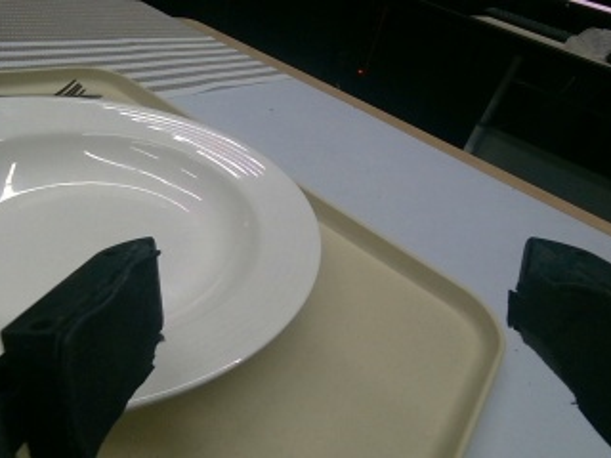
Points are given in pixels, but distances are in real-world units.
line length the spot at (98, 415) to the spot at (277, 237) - 0.141 m
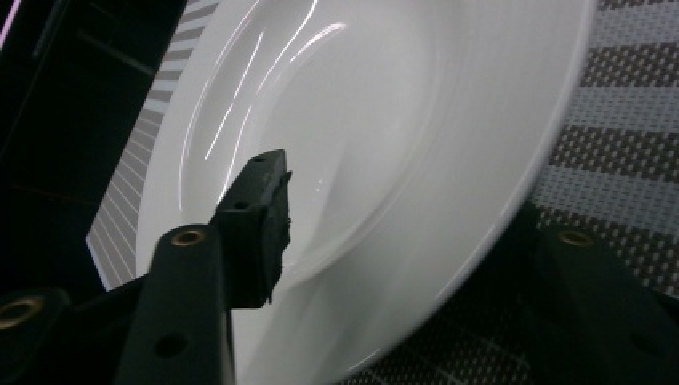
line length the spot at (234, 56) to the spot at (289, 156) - 0.075 m
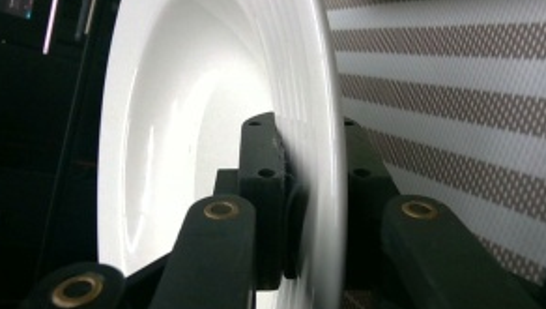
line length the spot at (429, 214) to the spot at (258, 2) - 0.078 m
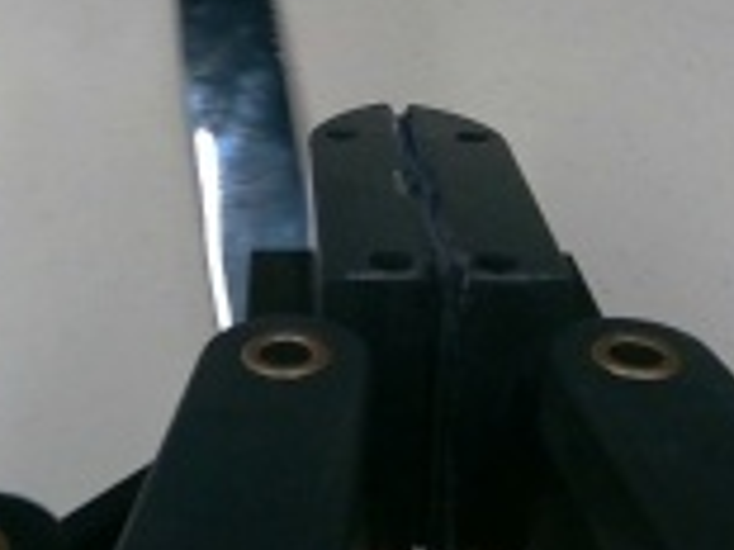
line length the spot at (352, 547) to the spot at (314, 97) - 0.095 m
